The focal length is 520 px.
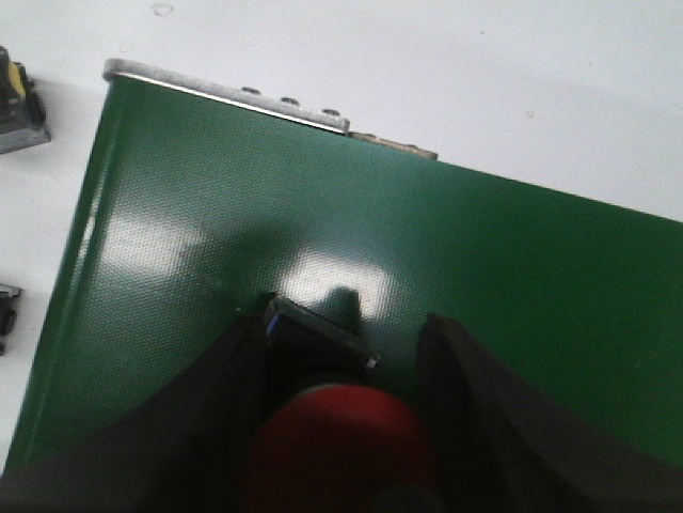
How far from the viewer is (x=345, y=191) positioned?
176 mm

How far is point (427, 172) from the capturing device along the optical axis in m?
0.181

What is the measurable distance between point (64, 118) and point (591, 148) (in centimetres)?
25.0

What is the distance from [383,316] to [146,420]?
10.8cm

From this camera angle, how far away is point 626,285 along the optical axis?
19.0cm

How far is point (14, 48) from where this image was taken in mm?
226

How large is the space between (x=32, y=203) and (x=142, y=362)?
0.107 m

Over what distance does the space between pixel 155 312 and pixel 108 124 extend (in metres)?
0.061

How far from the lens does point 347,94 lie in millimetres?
249

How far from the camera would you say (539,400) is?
8.6cm

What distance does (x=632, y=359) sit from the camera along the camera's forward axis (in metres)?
0.189

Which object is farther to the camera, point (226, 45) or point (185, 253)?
point (226, 45)

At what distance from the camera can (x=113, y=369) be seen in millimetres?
162

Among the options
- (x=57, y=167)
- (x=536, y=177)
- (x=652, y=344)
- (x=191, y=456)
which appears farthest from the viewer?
(x=536, y=177)

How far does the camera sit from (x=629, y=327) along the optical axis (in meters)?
0.189

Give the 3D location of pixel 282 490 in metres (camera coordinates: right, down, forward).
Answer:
(-0.011, 0.048, 0.099)

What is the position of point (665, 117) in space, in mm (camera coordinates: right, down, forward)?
(168, -60, 275)

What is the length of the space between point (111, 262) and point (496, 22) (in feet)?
0.697

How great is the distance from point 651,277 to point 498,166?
9.0cm

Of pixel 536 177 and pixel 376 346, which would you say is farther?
pixel 536 177

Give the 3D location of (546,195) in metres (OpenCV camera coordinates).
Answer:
(0.073, -0.013, 0.187)

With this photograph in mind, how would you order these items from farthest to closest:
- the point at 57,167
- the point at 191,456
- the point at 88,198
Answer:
the point at 57,167, the point at 88,198, the point at 191,456
